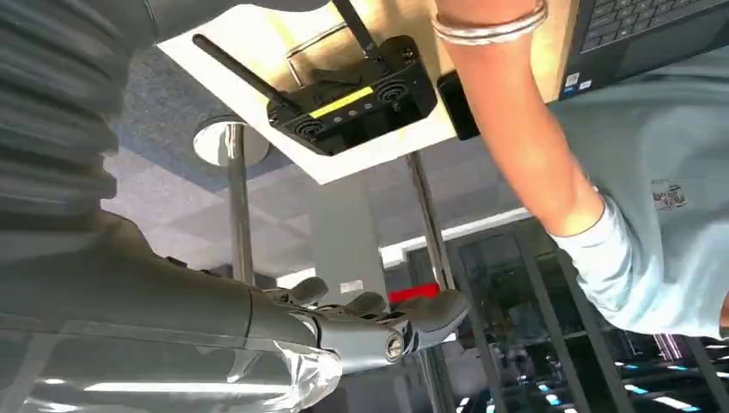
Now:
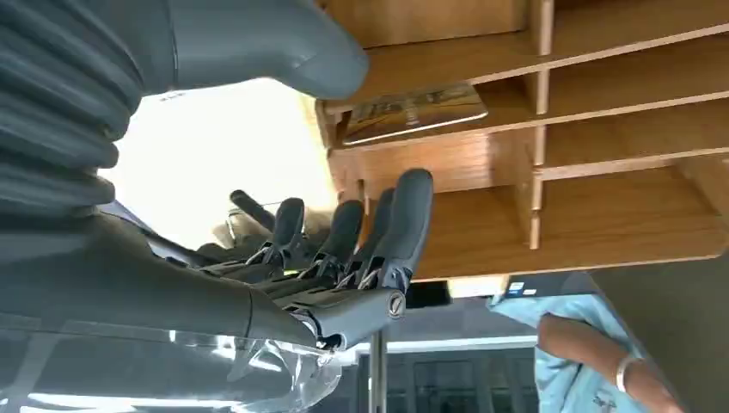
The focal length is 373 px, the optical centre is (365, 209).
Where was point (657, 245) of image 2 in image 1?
out of view
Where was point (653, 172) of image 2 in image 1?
out of view
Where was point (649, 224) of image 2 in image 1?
out of view
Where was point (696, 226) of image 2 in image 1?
out of view
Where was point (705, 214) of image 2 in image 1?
out of view
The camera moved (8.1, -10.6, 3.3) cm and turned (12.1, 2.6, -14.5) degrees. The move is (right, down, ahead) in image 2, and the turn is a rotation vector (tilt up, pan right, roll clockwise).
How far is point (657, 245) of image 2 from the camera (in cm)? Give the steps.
Same point in image 1: out of view, so can't triangulate
Estimated depth ~ 20.4 cm
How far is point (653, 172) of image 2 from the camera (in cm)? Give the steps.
Same point in image 1: out of view, so can't triangulate
Estimated depth ~ 23.3 cm
